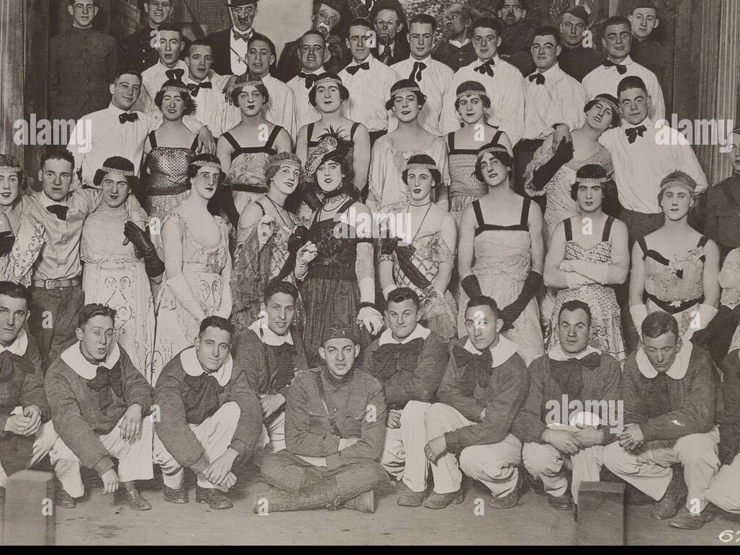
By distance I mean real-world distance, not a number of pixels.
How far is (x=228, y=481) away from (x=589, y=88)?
349 centimetres

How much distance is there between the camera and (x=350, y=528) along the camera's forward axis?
847 cm

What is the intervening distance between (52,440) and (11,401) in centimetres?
36

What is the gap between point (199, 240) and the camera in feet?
28.6

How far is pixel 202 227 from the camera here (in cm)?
872

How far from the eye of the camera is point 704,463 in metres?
8.46

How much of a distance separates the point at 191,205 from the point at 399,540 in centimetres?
252

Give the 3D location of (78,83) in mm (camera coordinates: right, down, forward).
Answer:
(-1953, -1299, 9042)

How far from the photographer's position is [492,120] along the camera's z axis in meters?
8.94

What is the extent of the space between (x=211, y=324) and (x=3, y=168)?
1.73 m

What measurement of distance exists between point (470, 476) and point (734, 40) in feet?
11.2

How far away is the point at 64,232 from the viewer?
8.72m

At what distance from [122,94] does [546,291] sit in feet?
10.1

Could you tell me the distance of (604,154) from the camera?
8.85m

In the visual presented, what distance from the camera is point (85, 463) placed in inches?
333

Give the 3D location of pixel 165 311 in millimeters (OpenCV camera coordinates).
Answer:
(-1315, 218, 8709)

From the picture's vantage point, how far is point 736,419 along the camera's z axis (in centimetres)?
854

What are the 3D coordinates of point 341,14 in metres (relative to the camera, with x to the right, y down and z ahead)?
(-0.19, -1.79, 9.17)
